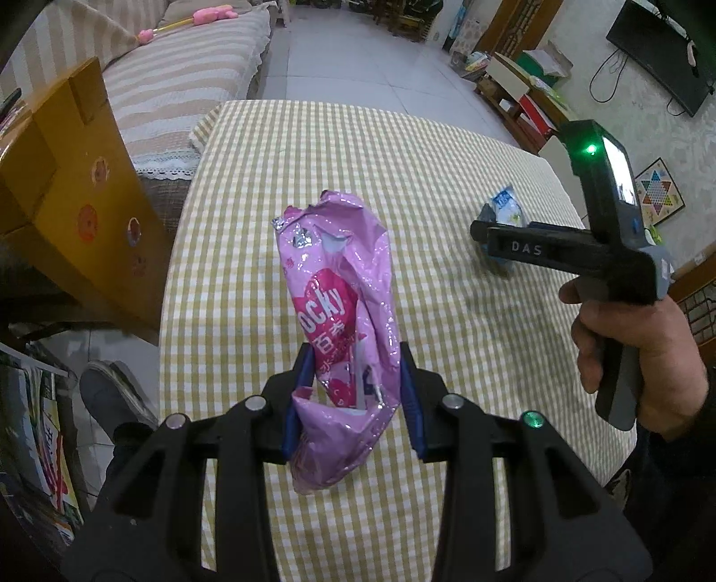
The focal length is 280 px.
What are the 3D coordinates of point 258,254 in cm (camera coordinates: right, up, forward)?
(-7.2, 2.0, 19.2)

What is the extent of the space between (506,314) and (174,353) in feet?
0.870

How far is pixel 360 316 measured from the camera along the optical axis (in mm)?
109

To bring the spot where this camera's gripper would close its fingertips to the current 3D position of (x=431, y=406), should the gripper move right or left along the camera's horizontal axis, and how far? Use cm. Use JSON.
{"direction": "right", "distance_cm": 2.3}

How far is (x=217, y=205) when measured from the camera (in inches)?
7.96

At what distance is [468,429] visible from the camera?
0.205ft

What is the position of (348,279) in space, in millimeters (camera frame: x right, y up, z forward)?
(-4, 1, 117)

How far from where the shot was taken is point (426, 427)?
68 mm

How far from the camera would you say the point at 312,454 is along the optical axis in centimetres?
7.8

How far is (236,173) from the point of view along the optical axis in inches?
8.68

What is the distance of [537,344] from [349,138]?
0.940ft

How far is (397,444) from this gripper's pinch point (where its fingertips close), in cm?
8.1

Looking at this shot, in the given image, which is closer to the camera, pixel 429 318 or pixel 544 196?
pixel 429 318

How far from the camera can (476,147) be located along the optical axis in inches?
13.16

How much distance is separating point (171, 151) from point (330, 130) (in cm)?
22.4

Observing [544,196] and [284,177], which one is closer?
[284,177]

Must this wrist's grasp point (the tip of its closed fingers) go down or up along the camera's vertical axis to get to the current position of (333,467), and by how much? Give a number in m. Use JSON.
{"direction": "down", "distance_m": 0.028}

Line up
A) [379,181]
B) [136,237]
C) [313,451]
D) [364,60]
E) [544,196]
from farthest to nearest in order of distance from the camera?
1. [364,60]
2. [544,196]
3. [379,181]
4. [136,237]
5. [313,451]

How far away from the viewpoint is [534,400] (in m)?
0.191

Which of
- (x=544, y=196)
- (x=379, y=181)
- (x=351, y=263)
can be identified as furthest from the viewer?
(x=544, y=196)

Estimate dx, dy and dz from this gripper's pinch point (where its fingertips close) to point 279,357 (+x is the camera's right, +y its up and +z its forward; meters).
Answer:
(-0.049, -0.014, 0.036)

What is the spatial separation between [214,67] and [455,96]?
1.608m

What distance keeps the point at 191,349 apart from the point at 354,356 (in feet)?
0.390

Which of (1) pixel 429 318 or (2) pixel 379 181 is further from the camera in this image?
(2) pixel 379 181

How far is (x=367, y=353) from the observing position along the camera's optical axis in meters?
0.101

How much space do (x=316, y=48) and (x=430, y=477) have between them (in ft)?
7.255

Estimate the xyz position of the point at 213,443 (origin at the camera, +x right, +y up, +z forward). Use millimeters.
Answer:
(-41, -46, 60)
